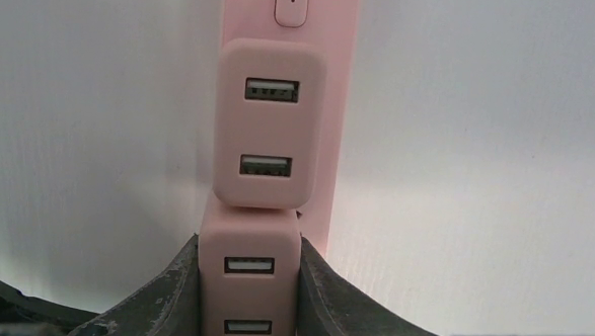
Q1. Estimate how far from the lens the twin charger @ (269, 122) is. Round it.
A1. ~10 cm

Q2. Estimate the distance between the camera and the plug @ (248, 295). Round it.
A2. ~11 cm

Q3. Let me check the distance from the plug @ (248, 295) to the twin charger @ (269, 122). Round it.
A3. ~4 cm

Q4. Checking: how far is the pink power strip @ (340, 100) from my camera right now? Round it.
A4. ~15 cm

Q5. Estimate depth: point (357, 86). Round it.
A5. ~18 cm

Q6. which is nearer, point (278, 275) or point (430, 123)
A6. point (278, 275)

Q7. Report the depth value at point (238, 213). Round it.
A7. ~11 cm

